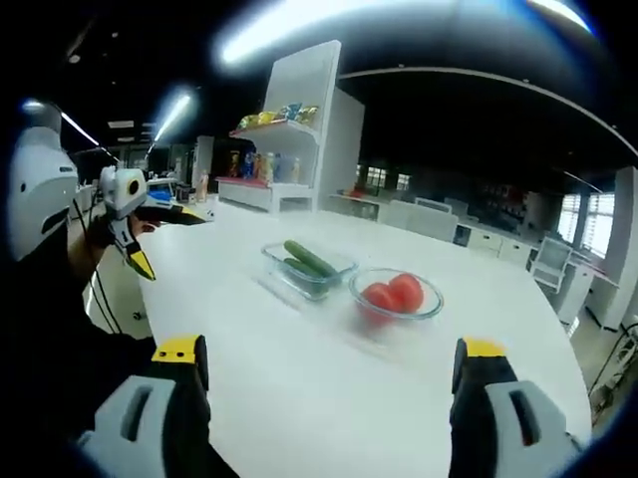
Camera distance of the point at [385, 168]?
146.4 inches or so.

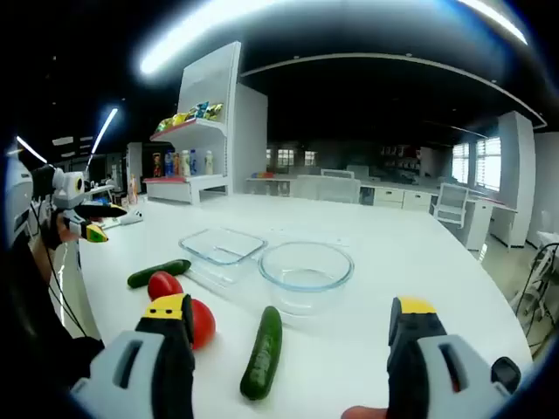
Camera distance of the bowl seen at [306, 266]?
15.6 inches or so.

